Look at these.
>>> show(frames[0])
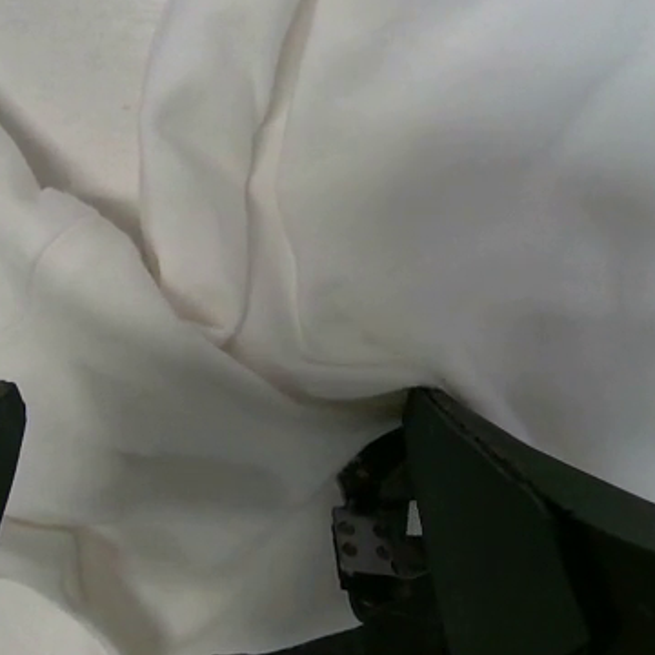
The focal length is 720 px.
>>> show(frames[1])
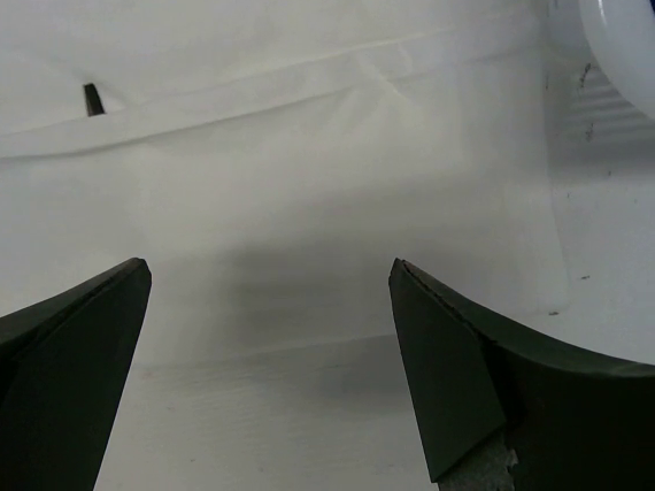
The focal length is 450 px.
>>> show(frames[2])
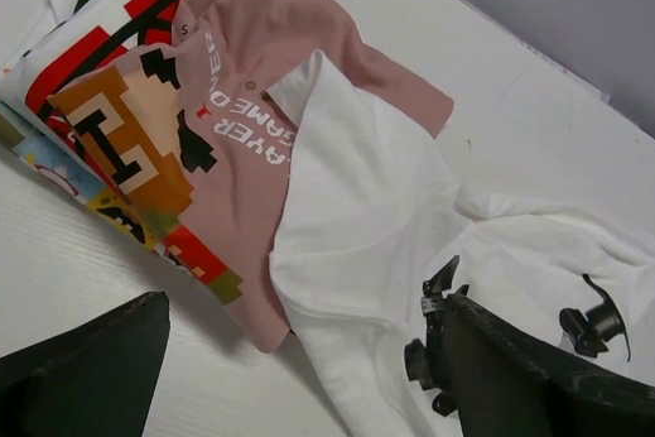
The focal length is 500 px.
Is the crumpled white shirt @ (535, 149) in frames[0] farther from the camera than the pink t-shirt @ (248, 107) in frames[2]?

No.

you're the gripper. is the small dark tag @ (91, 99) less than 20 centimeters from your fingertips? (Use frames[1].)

Yes.

